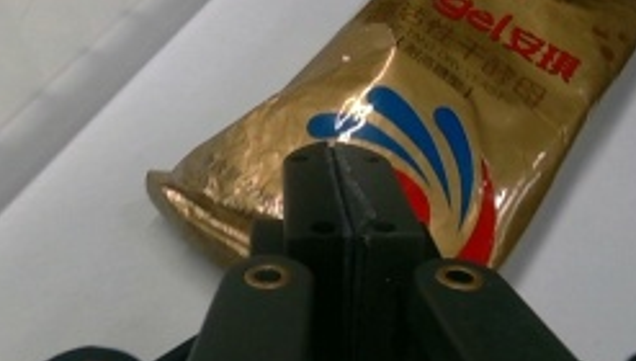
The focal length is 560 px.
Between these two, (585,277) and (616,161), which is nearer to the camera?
(585,277)

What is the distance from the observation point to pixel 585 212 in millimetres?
174

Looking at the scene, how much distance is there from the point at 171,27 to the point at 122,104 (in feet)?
0.137

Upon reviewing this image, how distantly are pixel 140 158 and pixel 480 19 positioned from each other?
0.113 meters

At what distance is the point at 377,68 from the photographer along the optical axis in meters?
0.156

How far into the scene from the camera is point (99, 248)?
160mm

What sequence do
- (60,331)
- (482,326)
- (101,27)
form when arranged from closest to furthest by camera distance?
(482,326)
(60,331)
(101,27)

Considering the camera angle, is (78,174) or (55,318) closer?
(55,318)

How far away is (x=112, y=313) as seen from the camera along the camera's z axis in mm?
149

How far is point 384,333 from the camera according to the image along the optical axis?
0.084 meters

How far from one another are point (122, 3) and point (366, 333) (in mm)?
178

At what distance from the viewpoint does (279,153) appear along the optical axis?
0.148m

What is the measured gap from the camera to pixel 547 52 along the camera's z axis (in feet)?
0.547

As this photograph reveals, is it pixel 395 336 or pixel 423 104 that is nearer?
pixel 395 336

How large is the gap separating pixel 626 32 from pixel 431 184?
3.41 inches

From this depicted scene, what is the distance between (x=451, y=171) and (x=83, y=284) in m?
0.105

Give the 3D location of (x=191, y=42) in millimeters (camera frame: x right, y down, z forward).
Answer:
(-48, -52, 211)

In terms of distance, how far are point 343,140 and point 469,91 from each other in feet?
0.125

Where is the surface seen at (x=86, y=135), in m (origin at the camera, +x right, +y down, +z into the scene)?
(-0.078, -0.015, 0.184)

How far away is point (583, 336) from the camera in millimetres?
150

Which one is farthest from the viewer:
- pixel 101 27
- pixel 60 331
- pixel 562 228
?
pixel 101 27

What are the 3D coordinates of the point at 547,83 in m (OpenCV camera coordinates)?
(0.065, -0.027, 0.162)

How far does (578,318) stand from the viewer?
153 mm
